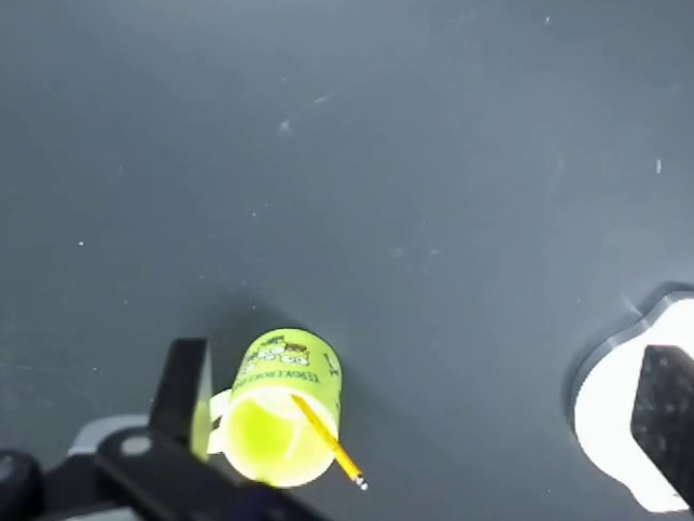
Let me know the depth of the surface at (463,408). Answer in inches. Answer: It's about 26.3 inches away.
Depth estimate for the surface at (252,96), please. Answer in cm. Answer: That's 57.6 centimeters.
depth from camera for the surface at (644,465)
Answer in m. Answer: 0.656 meters or so.
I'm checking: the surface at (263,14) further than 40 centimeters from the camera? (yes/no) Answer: yes
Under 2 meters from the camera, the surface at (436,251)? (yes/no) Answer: yes
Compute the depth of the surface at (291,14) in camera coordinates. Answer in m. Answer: Close to 0.554 meters.
